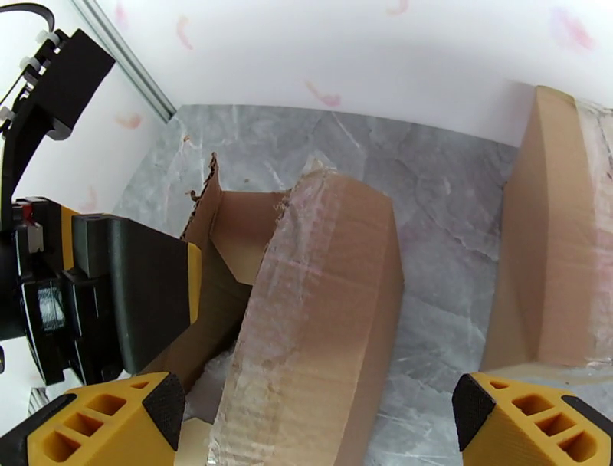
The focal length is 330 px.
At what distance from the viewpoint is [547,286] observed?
14.9cm

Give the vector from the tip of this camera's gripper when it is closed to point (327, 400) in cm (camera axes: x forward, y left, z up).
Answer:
(5.8, -0.3, -3.4)

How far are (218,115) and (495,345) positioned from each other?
1.867ft

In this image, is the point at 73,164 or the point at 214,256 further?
the point at 73,164

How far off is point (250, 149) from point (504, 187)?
376 millimetres

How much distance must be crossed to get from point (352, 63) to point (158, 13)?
342 mm

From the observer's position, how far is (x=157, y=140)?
589 millimetres

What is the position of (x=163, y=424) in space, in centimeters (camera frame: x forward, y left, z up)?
(7.6, 4.6, -5.7)

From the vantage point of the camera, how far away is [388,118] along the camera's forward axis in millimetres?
446

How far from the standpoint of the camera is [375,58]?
0.357 metres

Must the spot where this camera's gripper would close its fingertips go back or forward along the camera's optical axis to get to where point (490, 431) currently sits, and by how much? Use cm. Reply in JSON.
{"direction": "back", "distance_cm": 2.5}

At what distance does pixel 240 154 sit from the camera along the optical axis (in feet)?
1.617

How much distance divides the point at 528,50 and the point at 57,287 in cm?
41.7

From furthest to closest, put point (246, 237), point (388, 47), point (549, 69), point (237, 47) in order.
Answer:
point (237, 47)
point (388, 47)
point (549, 69)
point (246, 237)

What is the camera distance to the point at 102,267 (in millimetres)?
94

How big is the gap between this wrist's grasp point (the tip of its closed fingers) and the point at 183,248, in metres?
0.078

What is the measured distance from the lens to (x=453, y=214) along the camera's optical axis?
14.03 inches

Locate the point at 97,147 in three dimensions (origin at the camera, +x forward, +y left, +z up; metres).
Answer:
(0.526, 0.451, 0.181)

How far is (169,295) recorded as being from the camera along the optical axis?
0.384 feet

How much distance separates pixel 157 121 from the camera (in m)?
0.641

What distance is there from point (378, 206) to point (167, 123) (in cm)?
58.8

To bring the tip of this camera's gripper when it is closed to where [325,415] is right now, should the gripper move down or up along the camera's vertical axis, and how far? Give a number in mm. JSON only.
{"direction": "down", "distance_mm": 42}

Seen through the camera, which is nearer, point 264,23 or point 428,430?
point 428,430

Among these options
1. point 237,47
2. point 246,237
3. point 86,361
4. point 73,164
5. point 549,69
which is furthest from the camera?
point 73,164

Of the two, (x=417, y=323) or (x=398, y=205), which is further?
(x=398, y=205)

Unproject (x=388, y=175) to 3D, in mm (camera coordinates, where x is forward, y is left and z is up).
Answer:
(403, -91, 77)

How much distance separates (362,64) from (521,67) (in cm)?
20.6
